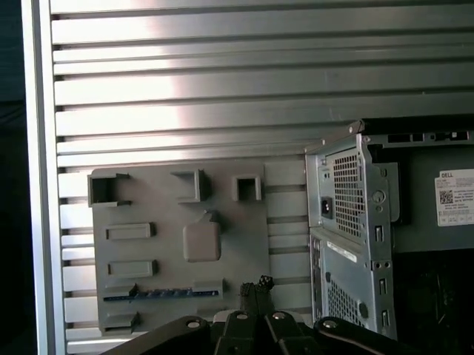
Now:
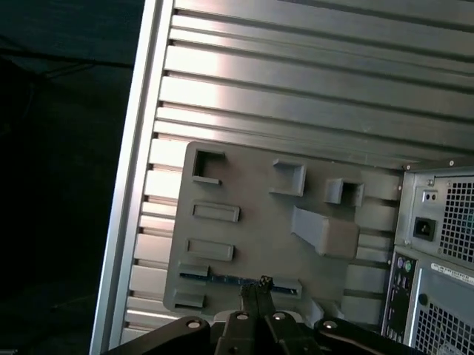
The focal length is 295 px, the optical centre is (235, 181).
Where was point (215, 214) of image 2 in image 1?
[128, 234]
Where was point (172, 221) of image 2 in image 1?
[92, 248]
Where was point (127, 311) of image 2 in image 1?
[68, 344]
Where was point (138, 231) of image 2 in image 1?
[62, 265]
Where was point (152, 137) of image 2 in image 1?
[58, 172]
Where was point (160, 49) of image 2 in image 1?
[48, 88]
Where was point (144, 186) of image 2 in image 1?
[60, 221]
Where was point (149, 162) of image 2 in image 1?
[60, 197]
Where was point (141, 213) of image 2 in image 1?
[62, 247]
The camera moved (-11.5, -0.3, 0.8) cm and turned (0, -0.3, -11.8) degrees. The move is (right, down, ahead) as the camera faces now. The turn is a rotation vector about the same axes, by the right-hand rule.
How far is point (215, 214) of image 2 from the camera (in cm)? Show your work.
In image 1: (128, 234)
Lens distortion: small
Corrected for the turn = (128, 234) rotated by (0, 0.3, 11.8) degrees = (121, 211)
Parallax in x = 121 − 215 = -94 px
Pixels from centre = 121 − 235 = -114 px
Depth = (focal length × move right − pixels from centre × move ahead) / parallax = (295 × (-11.5) − (-114) × 0.8) / (-94) = (-3392.5 − (-91.2)) / (-94) = -3301.3 / (-94) = 35.1 cm
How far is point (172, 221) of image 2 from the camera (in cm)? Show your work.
In image 1: (92, 248)
Lens distortion: small
Corrected for the turn = (92, 248) rotated by (0, 0.3, 11.8) degrees = (83, 217)
Parallax in x = 83 − 172 = -89 px
Pixels from centre = 83 − 235 = -152 px
Depth = (focal length × move right − pixels from centre × move ahead) / parallax = (295 × (-11.5) − (-152) × 0.8) / (-89) = (-3392.5 − (-121.6)) / (-89) = -3270.9 / (-89) = 36.8 cm
